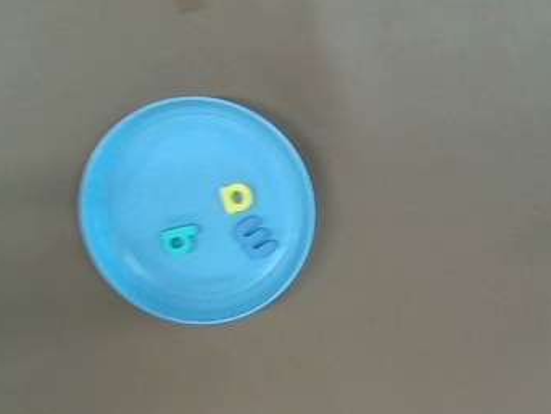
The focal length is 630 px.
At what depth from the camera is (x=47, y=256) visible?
56.5 centimetres

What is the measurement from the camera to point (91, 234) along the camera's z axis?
0.54 metres

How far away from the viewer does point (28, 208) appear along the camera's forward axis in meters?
0.55

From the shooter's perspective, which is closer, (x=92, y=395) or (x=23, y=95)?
(x=23, y=95)

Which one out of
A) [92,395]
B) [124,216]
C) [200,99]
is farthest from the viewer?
[92,395]

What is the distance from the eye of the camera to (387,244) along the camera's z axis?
1.846 feet

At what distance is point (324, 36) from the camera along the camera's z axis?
0.52m

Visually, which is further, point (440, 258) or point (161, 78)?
point (440, 258)

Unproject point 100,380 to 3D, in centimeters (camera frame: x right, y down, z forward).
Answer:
(-16.9, 16.9, 59.2)

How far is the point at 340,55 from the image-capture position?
52.6 centimetres

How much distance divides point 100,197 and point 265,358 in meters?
0.21

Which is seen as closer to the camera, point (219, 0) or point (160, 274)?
point (219, 0)

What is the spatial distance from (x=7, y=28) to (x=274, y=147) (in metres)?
0.24

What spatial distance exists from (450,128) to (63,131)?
33.0 centimetres

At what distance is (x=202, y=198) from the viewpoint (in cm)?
54.9

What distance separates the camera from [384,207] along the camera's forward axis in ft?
1.82

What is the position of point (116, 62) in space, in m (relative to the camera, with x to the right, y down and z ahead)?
(-0.131, -0.119, 0.527)

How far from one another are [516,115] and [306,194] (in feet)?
0.63

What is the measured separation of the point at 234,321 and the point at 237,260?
0.06 m

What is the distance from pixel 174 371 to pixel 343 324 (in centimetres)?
16.8

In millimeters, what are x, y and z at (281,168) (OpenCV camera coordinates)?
(5, -32, 540)

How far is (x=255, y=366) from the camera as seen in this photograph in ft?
1.93

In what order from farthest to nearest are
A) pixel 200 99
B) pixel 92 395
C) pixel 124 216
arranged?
pixel 92 395
pixel 124 216
pixel 200 99
